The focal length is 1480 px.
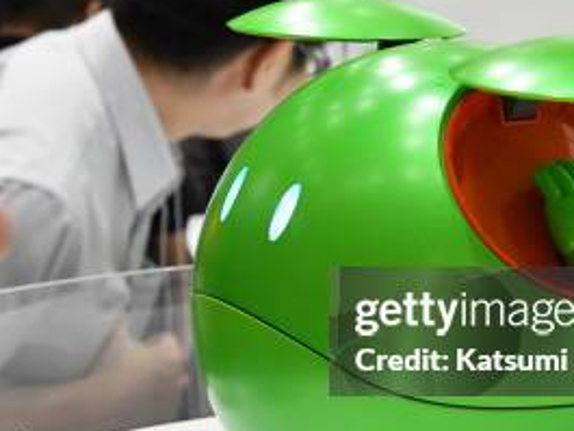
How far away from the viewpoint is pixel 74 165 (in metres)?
1.57

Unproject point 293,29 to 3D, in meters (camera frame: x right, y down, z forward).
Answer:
(0.00, -0.10, 0.76)

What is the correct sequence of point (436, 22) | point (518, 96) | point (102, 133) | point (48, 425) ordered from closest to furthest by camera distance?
point (518, 96) → point (436, 22) → point (48, 425) → point (102, 133)

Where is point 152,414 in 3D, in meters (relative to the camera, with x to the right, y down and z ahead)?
(-0.09, 0.14, 1.04)

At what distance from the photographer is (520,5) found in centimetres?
300

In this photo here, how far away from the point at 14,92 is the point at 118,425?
0.74 meters

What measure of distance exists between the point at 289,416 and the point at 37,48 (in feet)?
3.83

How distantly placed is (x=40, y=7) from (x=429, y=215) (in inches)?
83.8

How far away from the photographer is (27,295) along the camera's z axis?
104cm

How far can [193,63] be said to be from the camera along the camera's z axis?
5.76 ft

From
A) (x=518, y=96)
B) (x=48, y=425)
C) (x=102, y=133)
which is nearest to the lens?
(x=518, y=96)

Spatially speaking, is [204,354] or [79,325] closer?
[204,354]

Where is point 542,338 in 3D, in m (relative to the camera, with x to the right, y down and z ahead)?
(0.11, 0.05, 0.64)

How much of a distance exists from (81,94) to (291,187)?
3.35ft

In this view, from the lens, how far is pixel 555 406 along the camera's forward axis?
644mm

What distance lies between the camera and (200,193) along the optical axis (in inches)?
90.7

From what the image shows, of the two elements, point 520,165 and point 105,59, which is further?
point 105,59

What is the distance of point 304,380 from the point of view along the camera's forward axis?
0.66 metres

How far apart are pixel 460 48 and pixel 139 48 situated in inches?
42.7

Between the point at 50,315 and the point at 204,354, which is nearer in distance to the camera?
the point at 204,354

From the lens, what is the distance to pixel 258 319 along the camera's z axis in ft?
2.23

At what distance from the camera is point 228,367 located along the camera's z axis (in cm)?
70

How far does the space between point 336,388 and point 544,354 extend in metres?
0.09
